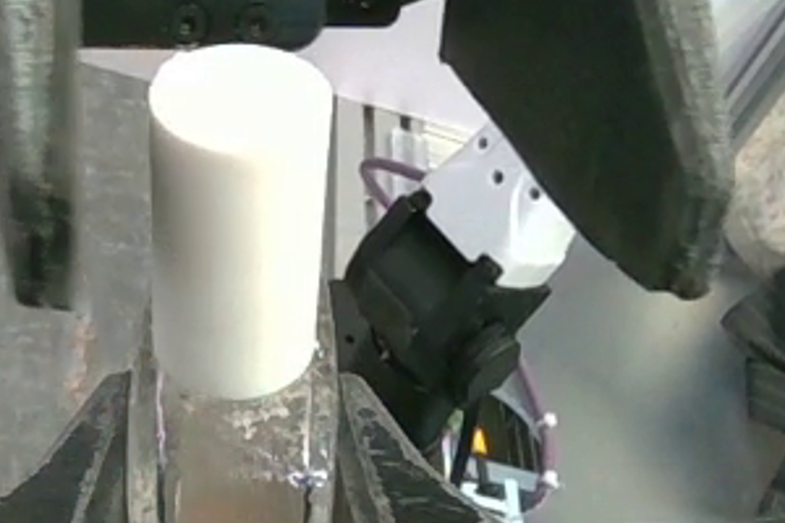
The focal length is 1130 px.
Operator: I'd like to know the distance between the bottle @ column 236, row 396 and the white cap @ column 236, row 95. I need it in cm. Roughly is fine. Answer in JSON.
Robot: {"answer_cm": 3}
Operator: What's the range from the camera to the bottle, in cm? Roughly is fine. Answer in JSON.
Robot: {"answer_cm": 11}
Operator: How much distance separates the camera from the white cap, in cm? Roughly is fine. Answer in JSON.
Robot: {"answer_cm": 9}
